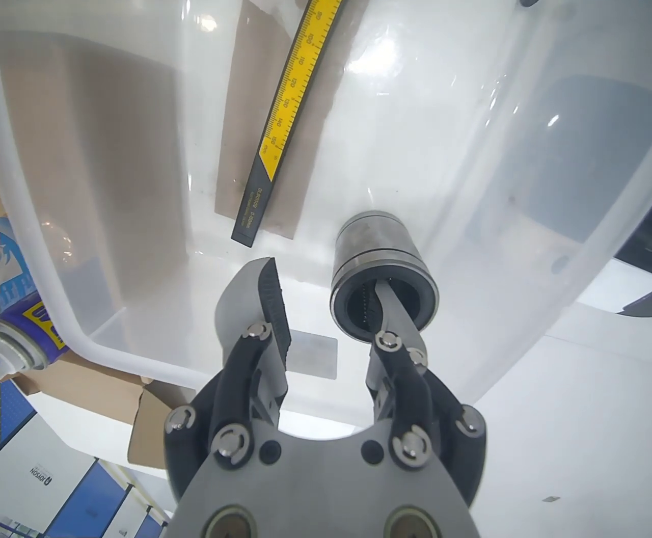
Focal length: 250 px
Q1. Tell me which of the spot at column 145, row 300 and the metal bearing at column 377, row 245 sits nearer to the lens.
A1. metal bearing at column 377, row 245

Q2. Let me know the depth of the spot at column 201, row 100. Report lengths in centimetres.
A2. 13.7

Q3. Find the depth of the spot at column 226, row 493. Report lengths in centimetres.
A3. 5.2

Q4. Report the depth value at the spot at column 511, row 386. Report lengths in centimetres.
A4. 48.1

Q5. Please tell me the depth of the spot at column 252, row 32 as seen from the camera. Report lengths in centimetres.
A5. 11.8

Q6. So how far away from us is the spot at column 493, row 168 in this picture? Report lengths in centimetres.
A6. 13.8

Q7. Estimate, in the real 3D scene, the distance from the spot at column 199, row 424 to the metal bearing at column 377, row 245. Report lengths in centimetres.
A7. 9.9

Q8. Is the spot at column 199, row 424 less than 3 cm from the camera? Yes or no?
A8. No

